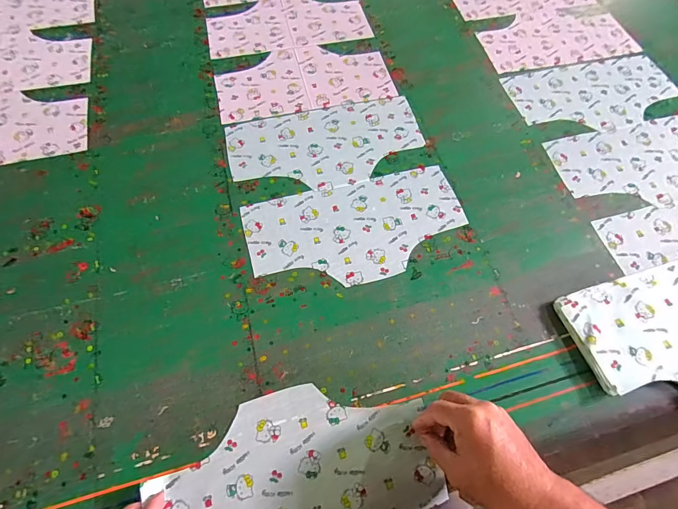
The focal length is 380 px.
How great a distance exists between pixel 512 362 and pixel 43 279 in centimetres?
64.3

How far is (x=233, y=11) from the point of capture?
80.1 centimetres

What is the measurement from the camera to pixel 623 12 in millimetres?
904

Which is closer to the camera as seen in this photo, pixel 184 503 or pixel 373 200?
pixel 184 503

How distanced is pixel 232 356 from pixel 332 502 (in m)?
0.203

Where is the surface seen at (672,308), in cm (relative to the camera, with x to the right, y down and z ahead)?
(45.5, 7.4, 51.4)

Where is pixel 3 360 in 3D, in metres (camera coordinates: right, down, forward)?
(-0.420, 0.133, 0.472)

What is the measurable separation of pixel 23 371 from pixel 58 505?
0.540ft

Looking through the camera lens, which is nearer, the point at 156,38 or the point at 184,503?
the point at 184,503

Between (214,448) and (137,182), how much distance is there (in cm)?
41.3

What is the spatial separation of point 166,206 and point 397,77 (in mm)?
483

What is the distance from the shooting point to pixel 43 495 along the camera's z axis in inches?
16.17

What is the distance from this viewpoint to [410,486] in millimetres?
428

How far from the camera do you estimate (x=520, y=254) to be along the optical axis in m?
0.558

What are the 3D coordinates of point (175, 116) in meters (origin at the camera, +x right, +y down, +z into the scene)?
(-0.286, -0.241, 0.660)

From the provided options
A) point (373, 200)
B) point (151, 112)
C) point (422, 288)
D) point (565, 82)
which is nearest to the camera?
point (422, 288)

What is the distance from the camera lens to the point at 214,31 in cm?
77.1

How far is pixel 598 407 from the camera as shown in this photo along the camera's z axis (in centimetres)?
47.0

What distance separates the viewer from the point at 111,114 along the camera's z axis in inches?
25.99

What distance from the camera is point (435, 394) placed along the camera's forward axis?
461 mm

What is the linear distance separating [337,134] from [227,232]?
25.8 centimetres

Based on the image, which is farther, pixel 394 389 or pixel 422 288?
pixel 422 288

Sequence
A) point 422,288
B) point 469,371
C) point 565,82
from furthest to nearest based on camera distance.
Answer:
point 565,82 > point 422,288 > point 469,371
